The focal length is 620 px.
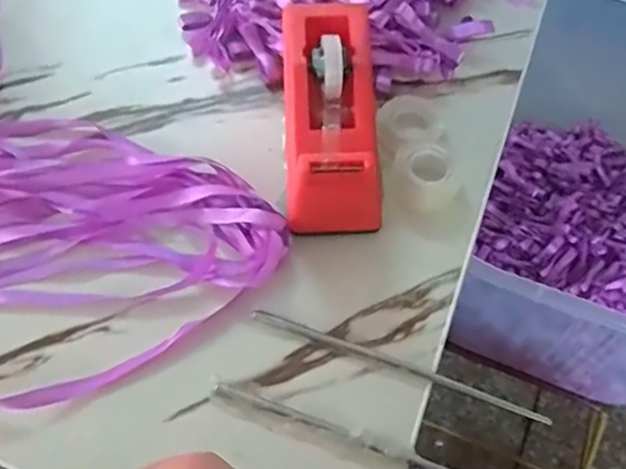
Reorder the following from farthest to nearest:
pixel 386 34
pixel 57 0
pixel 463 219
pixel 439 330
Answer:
pixel 57 0 → pixel 386 34 → pixel 463 219 → pixel 439 330

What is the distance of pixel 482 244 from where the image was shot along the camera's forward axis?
2.567 feet

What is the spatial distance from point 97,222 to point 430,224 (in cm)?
22.1

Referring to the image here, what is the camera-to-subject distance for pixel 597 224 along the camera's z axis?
2.544ft

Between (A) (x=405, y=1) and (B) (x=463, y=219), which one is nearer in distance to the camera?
(B) (x=463, y=219)

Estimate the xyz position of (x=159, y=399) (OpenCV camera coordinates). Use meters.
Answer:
(-0.088, 0.094, 0.358)

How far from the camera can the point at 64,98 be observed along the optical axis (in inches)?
18.87

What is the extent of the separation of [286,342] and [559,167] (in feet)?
2.152

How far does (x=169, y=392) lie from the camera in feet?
1.181

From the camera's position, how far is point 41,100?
1.568ft

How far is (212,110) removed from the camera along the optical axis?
1.560 ft

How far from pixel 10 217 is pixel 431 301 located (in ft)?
0.916

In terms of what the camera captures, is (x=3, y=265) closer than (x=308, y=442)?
No

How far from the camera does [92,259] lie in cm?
40.5

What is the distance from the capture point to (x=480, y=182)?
17.15 inches

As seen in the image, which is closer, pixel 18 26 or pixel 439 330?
pixel 439 330

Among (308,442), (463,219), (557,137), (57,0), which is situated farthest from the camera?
(557,137)

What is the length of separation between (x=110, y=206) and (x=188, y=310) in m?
0.093

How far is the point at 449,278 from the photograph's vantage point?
0.402 meters

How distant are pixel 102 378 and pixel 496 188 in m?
0.630

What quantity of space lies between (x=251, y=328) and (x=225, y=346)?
0.75 inches

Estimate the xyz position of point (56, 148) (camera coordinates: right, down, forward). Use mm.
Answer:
(-179, -60, 445)

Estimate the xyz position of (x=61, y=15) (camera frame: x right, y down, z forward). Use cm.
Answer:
(-20.9, -18.2, 53.0)
